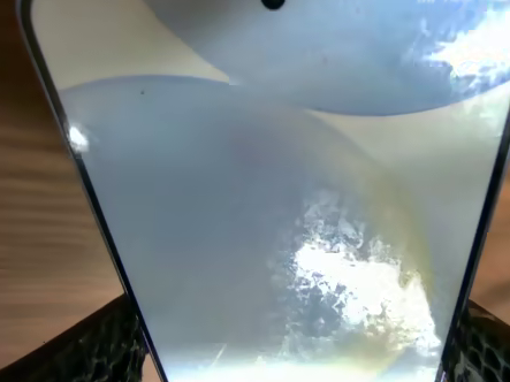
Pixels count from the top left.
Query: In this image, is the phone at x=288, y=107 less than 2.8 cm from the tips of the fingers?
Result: no
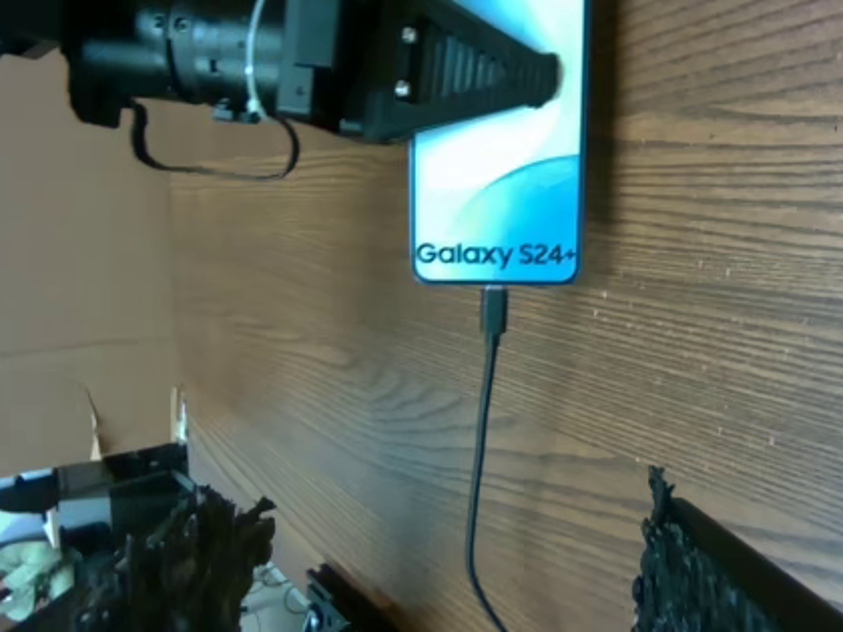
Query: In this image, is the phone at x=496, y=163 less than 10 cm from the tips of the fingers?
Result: no
